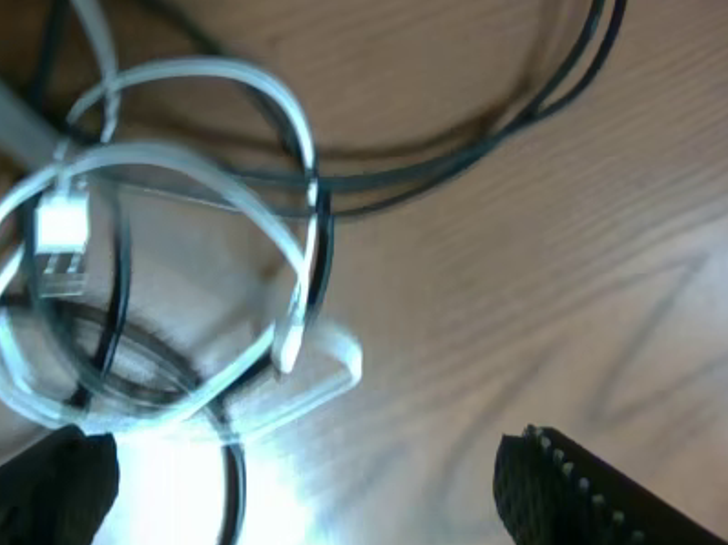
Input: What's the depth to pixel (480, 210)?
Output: Maybe 0.249 metres.
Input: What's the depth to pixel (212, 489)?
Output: Maybe 0.211 metres.
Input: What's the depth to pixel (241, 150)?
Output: Maybe 0.198 metres.
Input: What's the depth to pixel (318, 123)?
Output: Maybe 0.210 metres.
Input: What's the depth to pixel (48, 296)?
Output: Maybe 0.176 metres.
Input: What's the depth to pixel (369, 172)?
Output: Maybe 0.222 metres.
